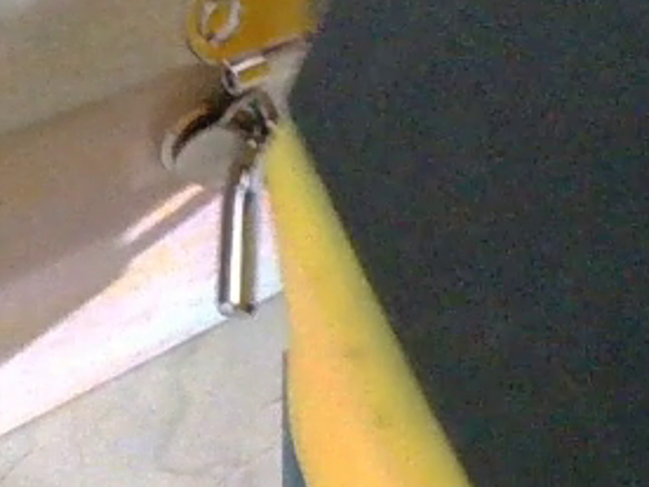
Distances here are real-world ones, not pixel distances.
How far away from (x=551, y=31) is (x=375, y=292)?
0.019m

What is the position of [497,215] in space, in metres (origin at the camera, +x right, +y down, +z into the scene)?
(0.010, -0.002, 0.051)

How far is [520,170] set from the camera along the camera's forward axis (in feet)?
0.165

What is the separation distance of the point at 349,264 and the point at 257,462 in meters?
0.091

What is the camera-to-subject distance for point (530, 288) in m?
0.050

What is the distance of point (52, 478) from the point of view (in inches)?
5.42

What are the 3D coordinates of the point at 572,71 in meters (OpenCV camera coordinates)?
(0.013, -0.009, 0.048)

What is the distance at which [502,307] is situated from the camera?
5.1cm

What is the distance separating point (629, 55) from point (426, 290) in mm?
18

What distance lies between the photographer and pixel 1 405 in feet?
0.430

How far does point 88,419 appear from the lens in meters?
0.144

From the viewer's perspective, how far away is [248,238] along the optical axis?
11.4 cm

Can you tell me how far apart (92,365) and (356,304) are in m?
0.087

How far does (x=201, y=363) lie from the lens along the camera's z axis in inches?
5.98

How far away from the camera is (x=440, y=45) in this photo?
0.055m

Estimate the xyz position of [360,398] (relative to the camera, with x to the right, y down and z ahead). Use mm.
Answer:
(2, 10, 59)
